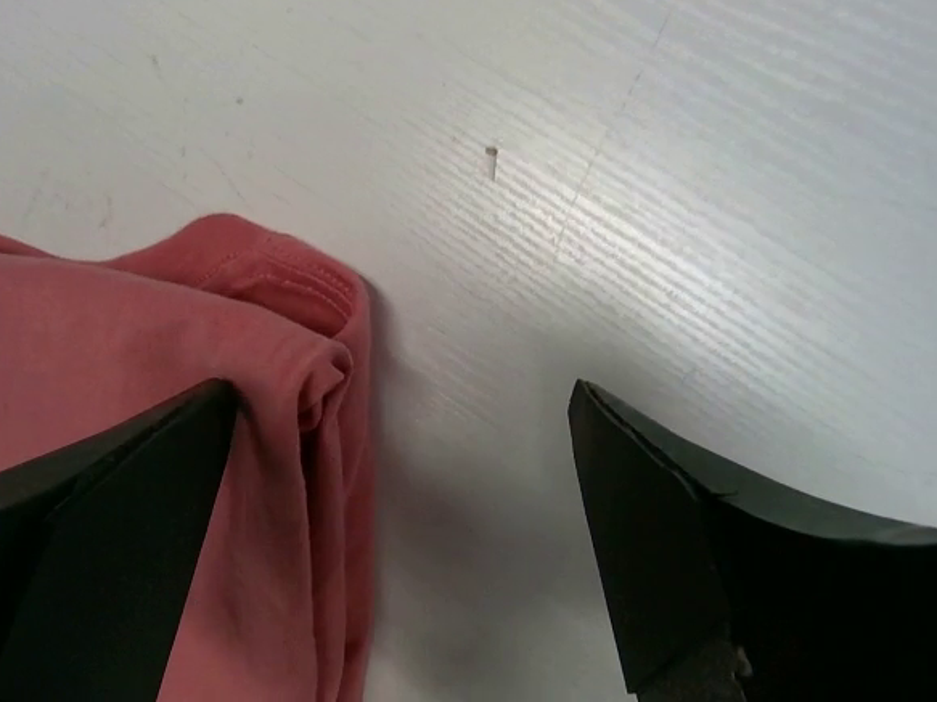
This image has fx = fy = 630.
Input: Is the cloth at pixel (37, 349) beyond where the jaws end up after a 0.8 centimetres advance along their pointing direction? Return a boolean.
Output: true
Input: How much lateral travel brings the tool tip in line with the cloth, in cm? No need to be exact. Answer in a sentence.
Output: It comes to 10 centimetres left.
